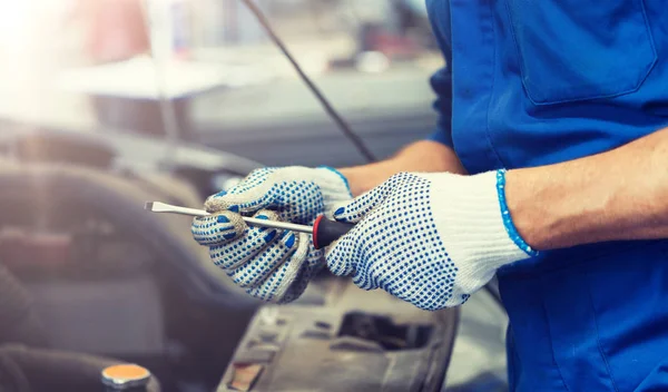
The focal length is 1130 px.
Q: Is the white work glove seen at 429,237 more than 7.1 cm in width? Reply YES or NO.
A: YES.
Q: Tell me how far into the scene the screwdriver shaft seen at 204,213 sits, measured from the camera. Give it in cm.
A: Around 107.8 cm.
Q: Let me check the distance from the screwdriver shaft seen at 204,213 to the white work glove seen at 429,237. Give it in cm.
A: ~22.7 cm
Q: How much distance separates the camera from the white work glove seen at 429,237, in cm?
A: I'd estimate 98.9 cm.
